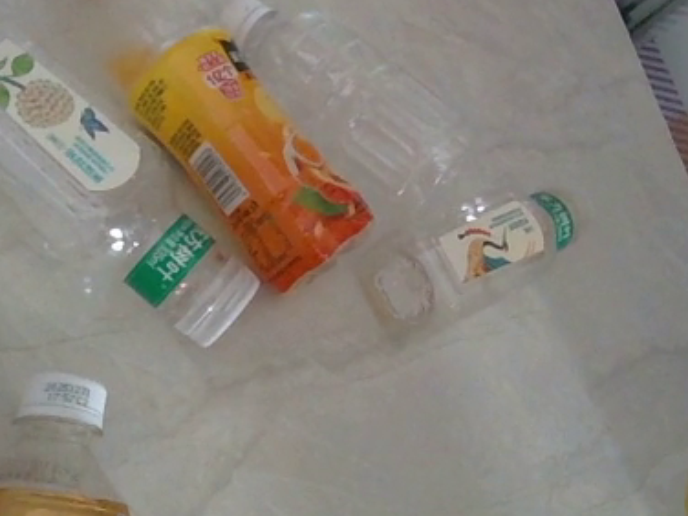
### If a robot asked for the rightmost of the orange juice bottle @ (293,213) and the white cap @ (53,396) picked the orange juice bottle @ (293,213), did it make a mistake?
no

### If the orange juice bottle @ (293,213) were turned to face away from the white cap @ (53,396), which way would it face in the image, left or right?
right

